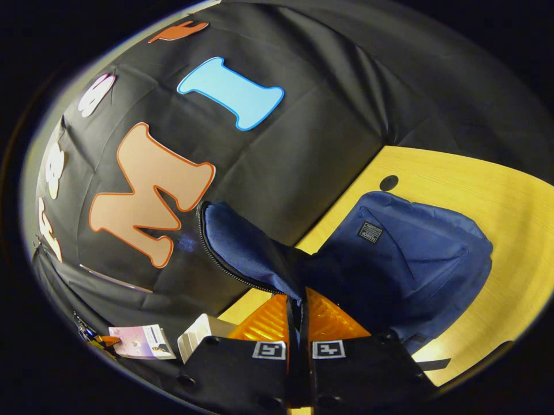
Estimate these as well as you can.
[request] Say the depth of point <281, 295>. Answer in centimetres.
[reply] around 12.0 centimetres
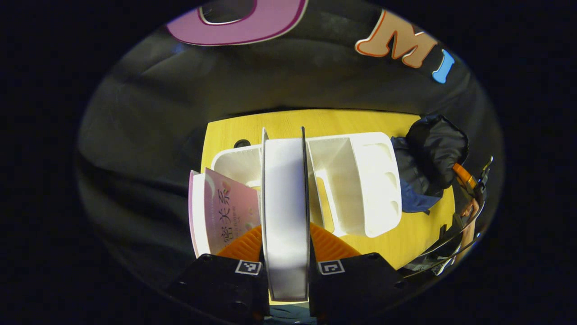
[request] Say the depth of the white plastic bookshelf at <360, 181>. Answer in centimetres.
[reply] around 23.2 centimetres
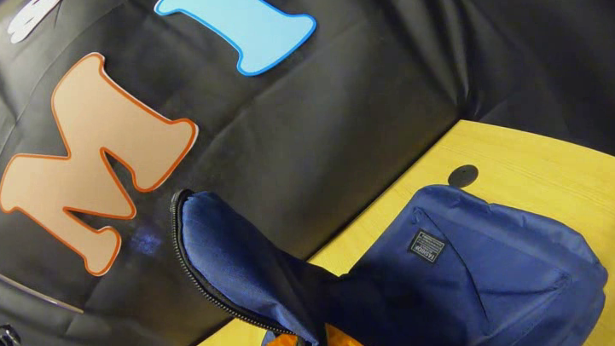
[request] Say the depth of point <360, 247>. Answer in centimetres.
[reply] around 44.5 centimetres
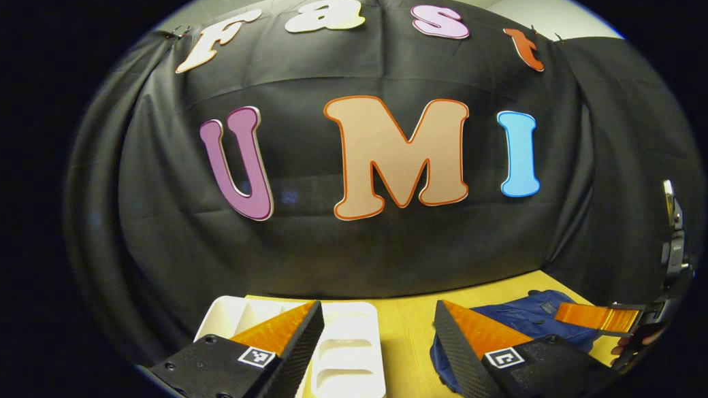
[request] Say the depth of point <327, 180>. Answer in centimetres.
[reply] around 49.2 centimetres
